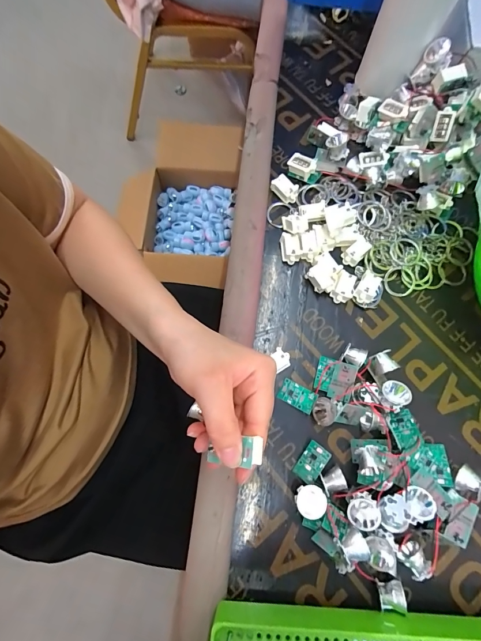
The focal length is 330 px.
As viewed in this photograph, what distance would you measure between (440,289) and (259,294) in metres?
0.180

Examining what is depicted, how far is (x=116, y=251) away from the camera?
1.069 ft

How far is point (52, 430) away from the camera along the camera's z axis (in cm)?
32.0

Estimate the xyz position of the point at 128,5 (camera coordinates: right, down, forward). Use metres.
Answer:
(-0.278, -0.782, 0.816)

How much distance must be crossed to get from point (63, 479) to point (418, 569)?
1.086ft

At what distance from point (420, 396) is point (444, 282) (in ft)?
0.387

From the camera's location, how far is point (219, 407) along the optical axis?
209 millimetres

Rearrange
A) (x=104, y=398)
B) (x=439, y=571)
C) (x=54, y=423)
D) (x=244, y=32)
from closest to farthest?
(x=439, y=571) → (x=54, y=423) → (x=104, y=398) → (x=244, y=32)

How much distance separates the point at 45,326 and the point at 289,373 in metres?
0.243

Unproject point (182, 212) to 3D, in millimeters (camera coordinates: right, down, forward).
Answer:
(-182, -340, 1035)

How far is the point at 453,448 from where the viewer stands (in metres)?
0.289

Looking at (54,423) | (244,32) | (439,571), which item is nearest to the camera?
(439,571)

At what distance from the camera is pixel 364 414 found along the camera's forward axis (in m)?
0.285

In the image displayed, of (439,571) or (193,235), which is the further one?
(193,235)

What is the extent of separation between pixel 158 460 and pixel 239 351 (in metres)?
0.258

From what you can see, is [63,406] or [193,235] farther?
[193,235]

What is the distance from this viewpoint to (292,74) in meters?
0.400

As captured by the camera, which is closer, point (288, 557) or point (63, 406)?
point (288, 557)

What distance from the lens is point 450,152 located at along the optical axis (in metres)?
0.328

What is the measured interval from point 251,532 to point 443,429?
19.0 cm

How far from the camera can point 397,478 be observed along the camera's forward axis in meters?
0.264

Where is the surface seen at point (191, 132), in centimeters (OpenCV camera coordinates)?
(-15.2, -58.0, 101.2)

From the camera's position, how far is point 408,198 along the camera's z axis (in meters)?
0.355
